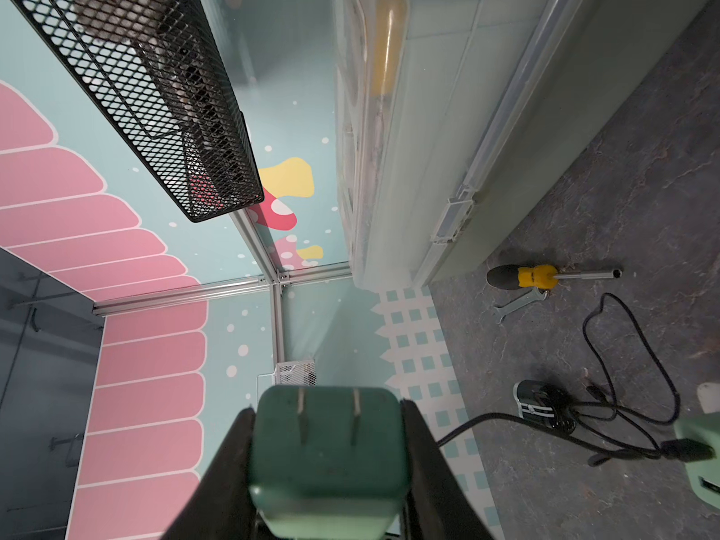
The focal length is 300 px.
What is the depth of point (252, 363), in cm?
81.7
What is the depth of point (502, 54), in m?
0.20
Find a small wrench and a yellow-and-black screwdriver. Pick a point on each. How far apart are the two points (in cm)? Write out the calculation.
Small wrench: at (534, 295), depth ≈ 38.5 cm
Yellow-and-black screwdriver: at (510, 276), depth ≈ 39.2 cm
Offset in the image plane ≈ 3.4 cm
Depth offset = 39.2 − 38.5 = 0.7 cm
Distance = √(offset in the image plane² + depth offset²) = √(3.4² + 0.7²) = 3.5 cm
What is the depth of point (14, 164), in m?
0.48
